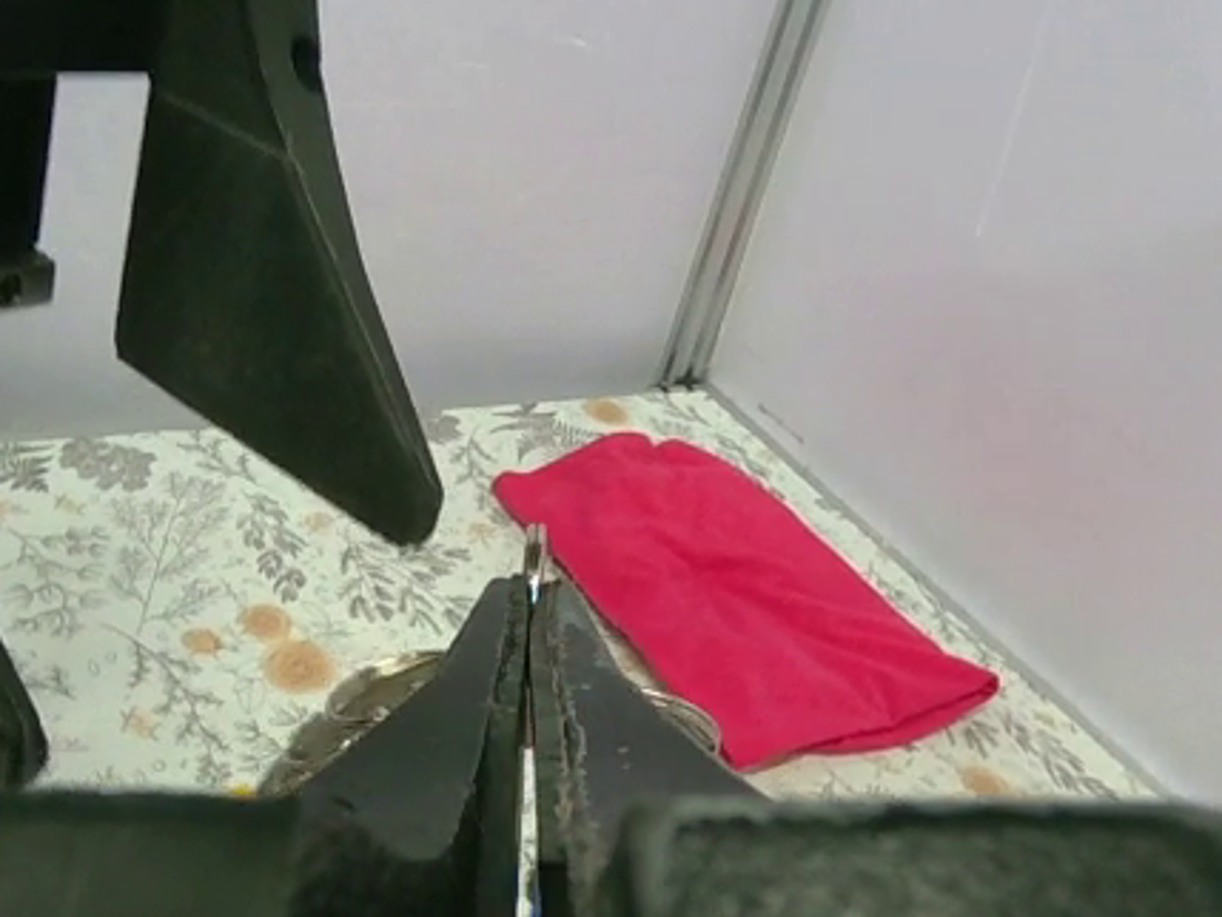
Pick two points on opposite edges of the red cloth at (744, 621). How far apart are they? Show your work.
Real span ≈ 29.5 cm
Edges: (553, 465), (894, 745)
Span in pixels = √((894 − 553)² + (745 − 465)²) = 441 px
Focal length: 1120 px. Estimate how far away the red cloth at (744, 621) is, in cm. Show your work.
Distance from the camera = focal length × real span / span in pixels = 1120 × 29.5 / 441 = 74.9 cm
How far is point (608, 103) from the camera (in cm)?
88.1
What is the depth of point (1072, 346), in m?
0.745
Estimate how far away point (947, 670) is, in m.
0.710
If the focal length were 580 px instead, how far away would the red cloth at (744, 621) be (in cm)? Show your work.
Distance from the camera = focal length × real span / span in pixels = 580 × 29.5 / 441 = 38.8 cm
